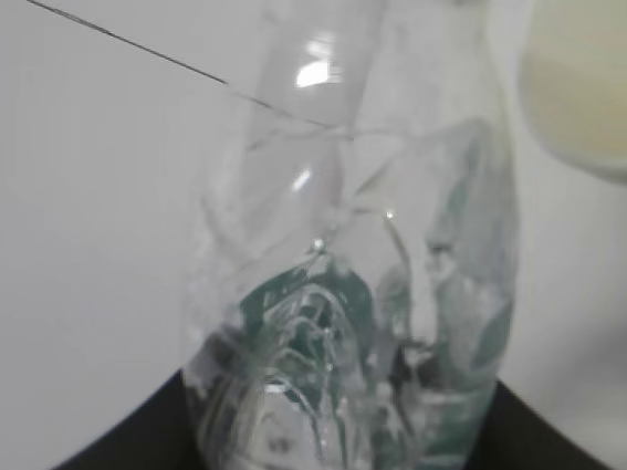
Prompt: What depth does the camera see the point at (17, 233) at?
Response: Roughly 40.3 cm from the viewpoint.

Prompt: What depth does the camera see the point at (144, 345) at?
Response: Roughly 40.4 cm from the viewpoint.

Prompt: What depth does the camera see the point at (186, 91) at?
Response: Roughly 45.2 cm from the viewpoint.

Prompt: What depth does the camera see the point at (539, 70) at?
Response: Roughly 27.3 cm from the viewpoint.

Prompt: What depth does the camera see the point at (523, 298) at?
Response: Roughly 23.2 cm from the viewpoint.

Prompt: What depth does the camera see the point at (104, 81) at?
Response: Roughly 44.7 cm from the viewpoint.

